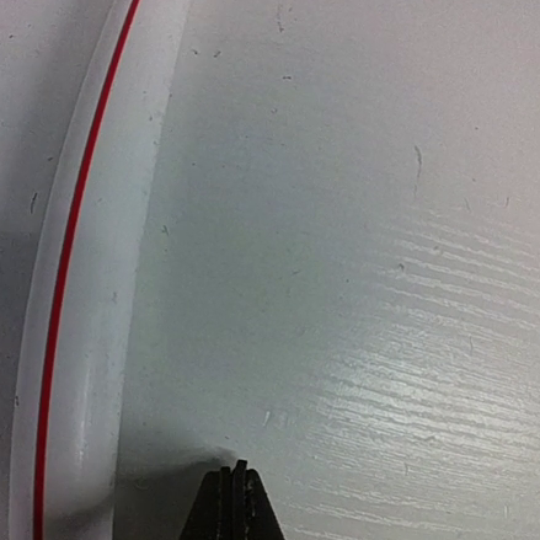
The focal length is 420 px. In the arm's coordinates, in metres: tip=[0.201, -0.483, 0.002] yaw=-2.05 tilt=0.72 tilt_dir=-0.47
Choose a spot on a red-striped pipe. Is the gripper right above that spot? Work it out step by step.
Red-striped pipe: at (81, 352)
Spot straight below the gripper: (236, 481)
Gap right in the picture: about -0.039 m
Gap up in the picture: about 0.032 m
Picture right, in the arm's axes = (cos(yaw), sin(yaw)) = (cos(-2.05), sin(-2.05)) = (-0.461, -0.887)
Picture up, in the arm's axes = (-sin(yaw), cos(yaw)) = (0.887, -0.461)
Move = gap right * picture right + gap up * picture up = -0.039 * (-0.461, -0.887) + 0.032 * (0.887, -0.461) = (0.046, 0.020) m
Target = tip + move = (0.201, -0.483) + (0.046, 0.020) = (0.247, -0.463) m
Length of the move = sqrt(0.046^2 + 0.020^2) = 0.050 m
Lined up (within 0.02 m)? 0.050 >= 0.02, so no
